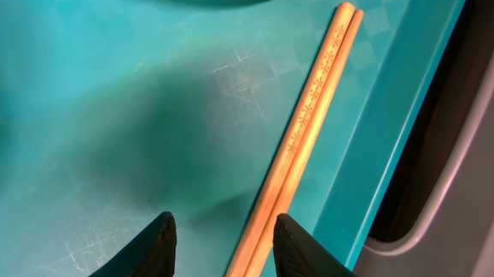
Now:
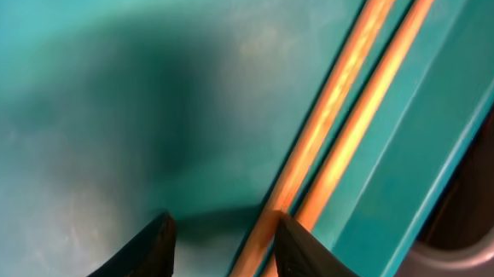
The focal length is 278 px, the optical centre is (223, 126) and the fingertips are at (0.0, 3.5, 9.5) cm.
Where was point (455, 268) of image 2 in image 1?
[395, 254]
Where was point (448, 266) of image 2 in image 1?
[390, 253]
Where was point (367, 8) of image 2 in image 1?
[317, 63]
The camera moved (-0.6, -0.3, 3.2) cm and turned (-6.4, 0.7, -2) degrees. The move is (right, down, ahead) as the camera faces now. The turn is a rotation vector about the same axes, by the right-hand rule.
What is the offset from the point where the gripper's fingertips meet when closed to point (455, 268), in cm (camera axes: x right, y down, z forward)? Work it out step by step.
Same point in image 1: (395, 254)
Lens distortion: small
With the camera's turn undone = (395, 254) rotated by (6.4, -0.7, 2) degrees = (379, 223)
Shift in x = 379 - 455 = -76 px
Pixels from centre = 379 - 223 = 156 px
Depth = (focal length * move right - pixels from centre * move ahead) / shift = (278 * (-0.6) - 156 * 3.2) / (-76) = (-166.8 - 499.2) / (-76) = -666 / (-76) = 8.8 cm
Right of the camera = (x - centre x) * depth / focal length = (455 - 223) * 8.8 / 278 = 7.3 cm
Down from the camera = (y - centre y) * depth / focal length = (268 - 126) * 8.8 / 278 = 4.5 cm
Offset = (right, down, depth) - fingertips = (7.3, 4.5, 8.8) - (0.0, 3.5, 9.5) = (7.3, 1.0, -0.7) cm
If I closed now, would that point be between the fingertips? no
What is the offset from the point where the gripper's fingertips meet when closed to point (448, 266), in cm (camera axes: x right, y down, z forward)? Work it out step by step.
Same point in image 1: (390, 253)
Lens distortion: small
With the camera's turn undone = (390, 253) rotated by (6.4, -0.7, 2) degrees = (374, 222)
Shift in x = 374 - 448 = -74 px
Pixels from centre = 374 - 223 = 151 px
Depth = (focal length * move right - pixels from centre * move ahead) / shift = (278 * (-0.6) - 151 * 3.2) / (-74) = (-166.8 - 483.2) / (-74) = -650 / (-74) = 8.8 cm
Right of the camera = (x - centre x) * depth / focal length = (448 - 223) * 8.8 / 278 = 7.1 cm
Down from the camera = (y - centre y) * depth / focal length = (266 - 126) * 8.8 / 278 = 4.4 cm
Offset = (right, down, depth) - fingertips = (7.1, 4.4, 8.8) - (0.0, 3.5, 9.5) = (7.1, 0.9, -0.7) cm
If I closed now, would that point be between the fingertips? no
